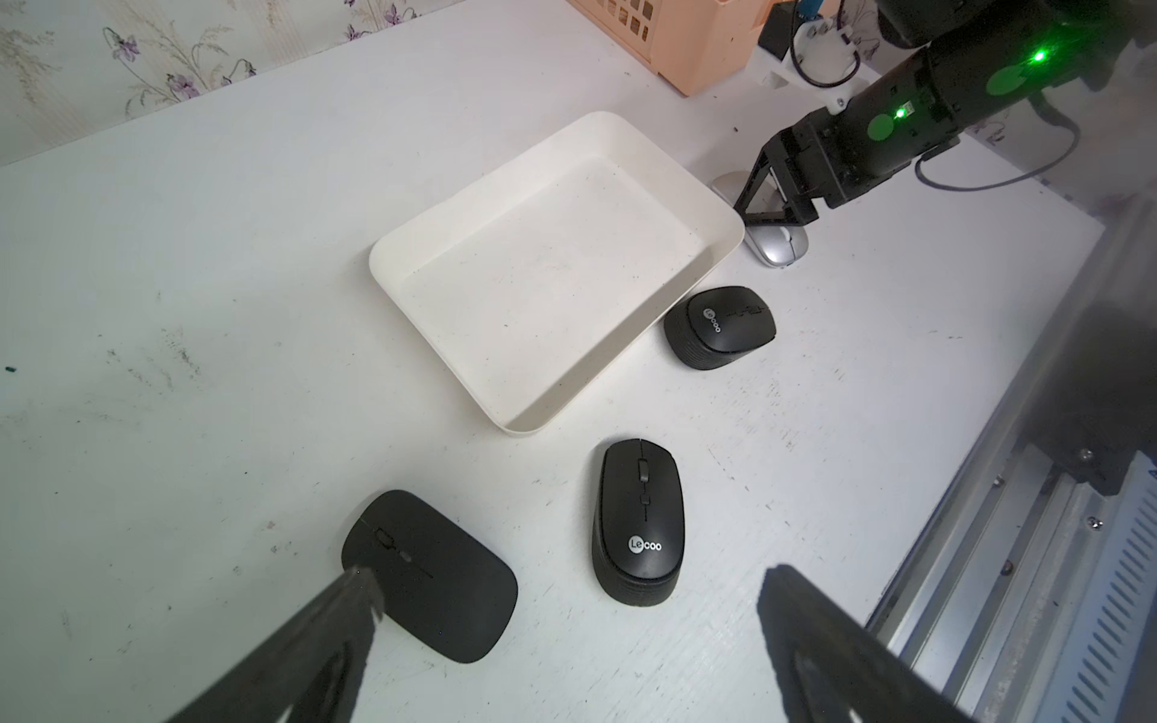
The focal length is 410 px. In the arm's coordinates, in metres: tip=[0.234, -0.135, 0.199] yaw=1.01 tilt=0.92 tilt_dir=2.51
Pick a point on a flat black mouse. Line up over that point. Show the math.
Flat black mouse: pixel (431, 575)
Spot straight below the gripper: (545, 573)
Error right in the picture: about -0.068 m
Error up in the picture: about 0.000 m
Picture right, in the arm's axes = (cos(yaw), sin(yaw)) = (cos(1.01), sin(1.01)) = (0.532, 0.847)
Picture up, in the arm's axes = (-sin(yaw), cos(yaw)) = (-0.847, 0.532)
Move = error right * picture right + error up * picture up = -0.068 * (0.532, 0.847) + 0.000 * (-0.847, 0.532) = (-0.036, -0.058) m
Target = tip + move = (0.234, -0.135) + (-0.036, -0.058) = (0.198, -0.193) m
Distance to move = sqrt((-0.036)^2 + (-0.058)^2) = 0.068 m
Lined up before the move (within 0.02 m)? 0.068 >= 0.02, so no
